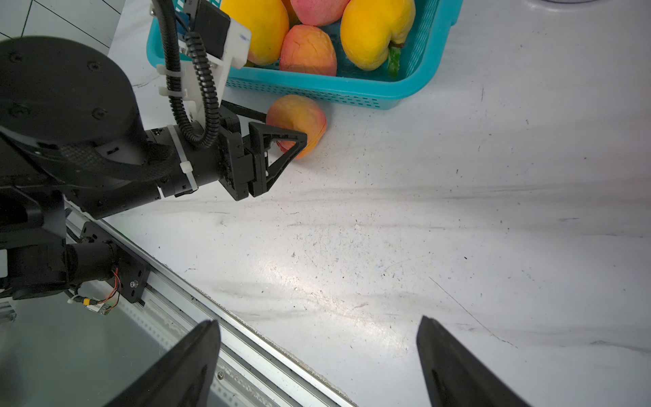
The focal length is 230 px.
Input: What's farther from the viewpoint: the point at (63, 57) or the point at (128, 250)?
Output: point at (128, 250)
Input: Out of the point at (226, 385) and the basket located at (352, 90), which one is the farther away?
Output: point at (226, 385)
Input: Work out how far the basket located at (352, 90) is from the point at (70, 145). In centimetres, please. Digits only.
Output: 18.9
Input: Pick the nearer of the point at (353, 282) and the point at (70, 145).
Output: point at (70, 145)
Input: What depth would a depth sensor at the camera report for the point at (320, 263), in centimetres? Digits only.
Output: 30.2
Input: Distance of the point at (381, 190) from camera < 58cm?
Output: yes
